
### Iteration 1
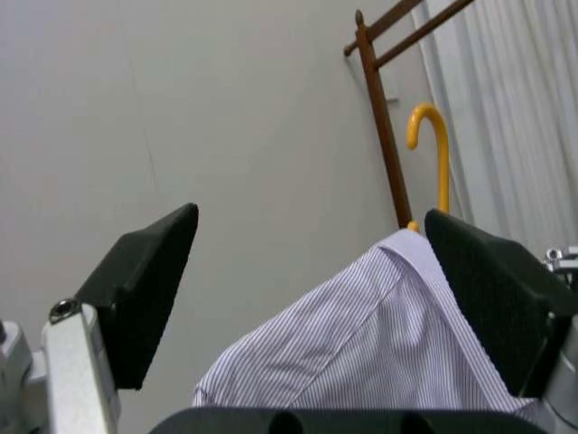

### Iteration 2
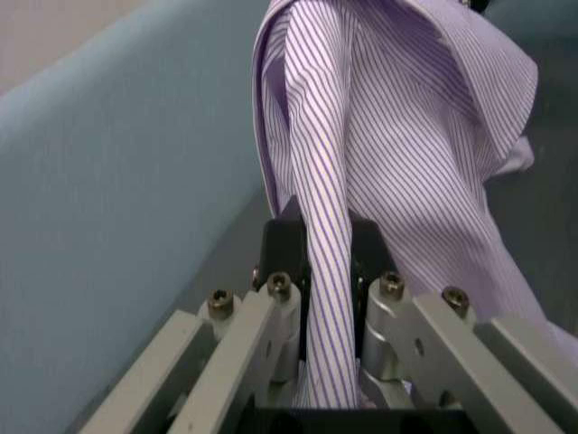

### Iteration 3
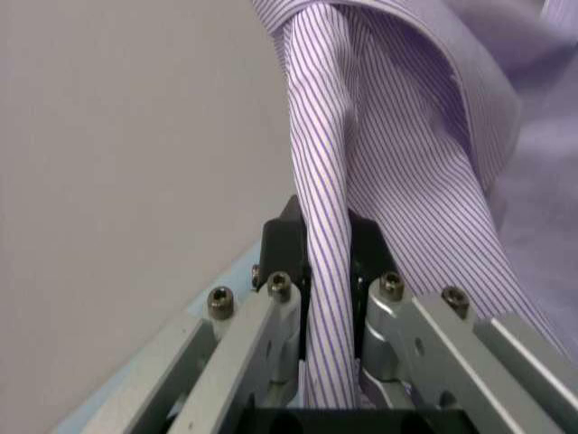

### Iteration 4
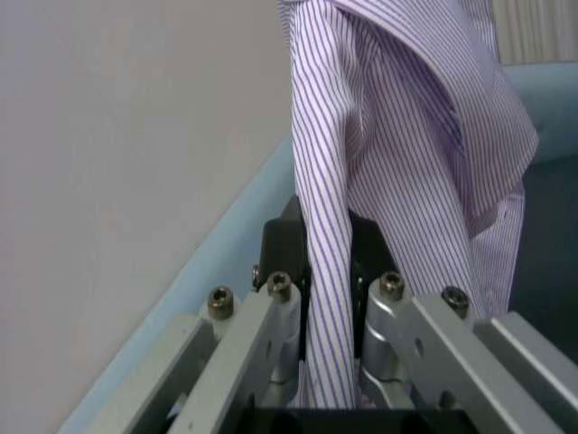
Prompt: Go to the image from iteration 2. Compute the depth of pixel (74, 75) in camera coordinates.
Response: 47.3 centimetres

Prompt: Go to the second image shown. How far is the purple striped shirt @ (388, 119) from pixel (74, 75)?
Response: 52.2 centimetres

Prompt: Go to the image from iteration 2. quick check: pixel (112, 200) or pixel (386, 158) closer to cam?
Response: Pixel (386, 158)

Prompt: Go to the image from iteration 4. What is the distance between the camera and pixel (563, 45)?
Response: 105.6 centimetres

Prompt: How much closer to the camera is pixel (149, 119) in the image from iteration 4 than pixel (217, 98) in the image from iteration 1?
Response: 19.0 centimetres

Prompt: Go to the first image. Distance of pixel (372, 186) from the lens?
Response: 101.4 centimetres

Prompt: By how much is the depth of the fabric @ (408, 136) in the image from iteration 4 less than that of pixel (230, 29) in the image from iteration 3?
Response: 42.5 centimetres

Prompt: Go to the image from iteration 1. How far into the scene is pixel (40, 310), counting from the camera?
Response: 54.6 centimetres

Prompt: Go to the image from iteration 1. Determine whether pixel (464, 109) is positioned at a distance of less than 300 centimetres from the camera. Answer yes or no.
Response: Yes

